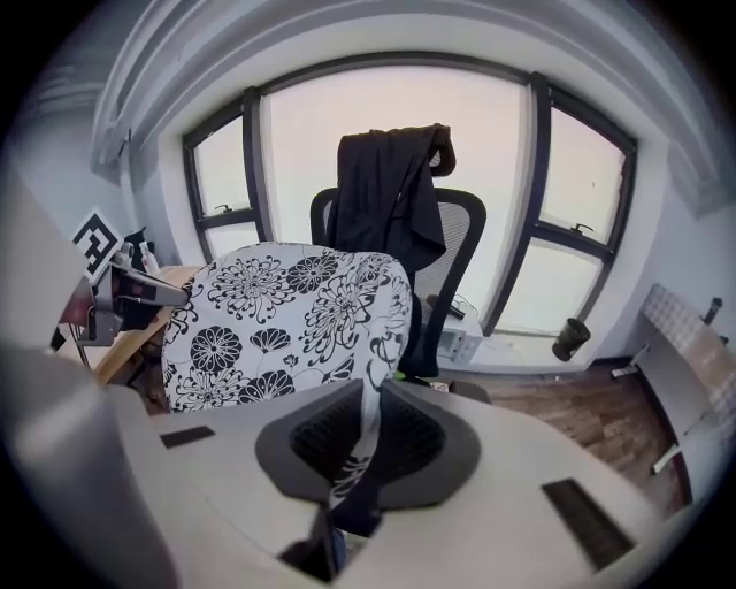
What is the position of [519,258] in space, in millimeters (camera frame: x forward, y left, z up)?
(792, -845, 205)

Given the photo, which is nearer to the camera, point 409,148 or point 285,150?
point 409,148

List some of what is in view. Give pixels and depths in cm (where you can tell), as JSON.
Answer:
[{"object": "dark jacket", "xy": [392, 184], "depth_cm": 41.2}, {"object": "cushion", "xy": [288, 322]}]

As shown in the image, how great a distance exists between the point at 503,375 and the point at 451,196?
117.2cm

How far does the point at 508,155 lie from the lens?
0.61m

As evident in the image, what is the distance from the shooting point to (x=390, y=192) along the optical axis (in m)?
0.42

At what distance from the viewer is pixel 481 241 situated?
0.89m

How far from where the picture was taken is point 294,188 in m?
0.97

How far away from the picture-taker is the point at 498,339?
1075 mm

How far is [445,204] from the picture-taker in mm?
394

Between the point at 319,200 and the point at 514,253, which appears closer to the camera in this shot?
the point at 319,200

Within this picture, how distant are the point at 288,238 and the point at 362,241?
969mm

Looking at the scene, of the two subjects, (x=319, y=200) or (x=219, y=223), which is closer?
(x=319, y=200)

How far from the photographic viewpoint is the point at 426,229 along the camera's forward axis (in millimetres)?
390

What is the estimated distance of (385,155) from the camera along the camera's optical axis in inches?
16.40

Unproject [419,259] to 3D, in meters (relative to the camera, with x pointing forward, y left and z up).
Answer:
(0.419, -0.123, 0.088)

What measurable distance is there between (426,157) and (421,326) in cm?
45.0

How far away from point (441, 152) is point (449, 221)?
0.19 metres
